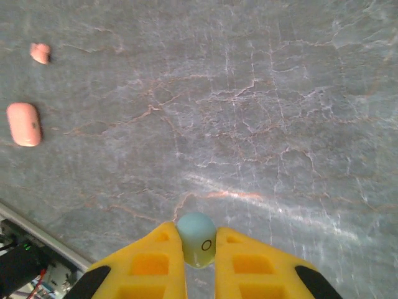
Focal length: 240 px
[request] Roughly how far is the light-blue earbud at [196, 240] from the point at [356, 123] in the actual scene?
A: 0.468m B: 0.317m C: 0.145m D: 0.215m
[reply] C: 0.145m
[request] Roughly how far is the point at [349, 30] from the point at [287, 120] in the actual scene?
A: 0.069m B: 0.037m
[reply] A: 0.069m
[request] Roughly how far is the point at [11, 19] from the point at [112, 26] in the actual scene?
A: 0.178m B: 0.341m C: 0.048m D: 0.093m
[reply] A: 0.178m
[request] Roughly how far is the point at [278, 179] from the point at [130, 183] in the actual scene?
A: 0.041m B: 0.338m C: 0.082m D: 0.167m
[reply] D: 0.167m
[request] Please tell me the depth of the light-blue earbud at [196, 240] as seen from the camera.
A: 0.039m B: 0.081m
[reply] B: 0.081m
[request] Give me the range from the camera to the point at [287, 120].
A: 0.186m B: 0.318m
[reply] A: 0.186m
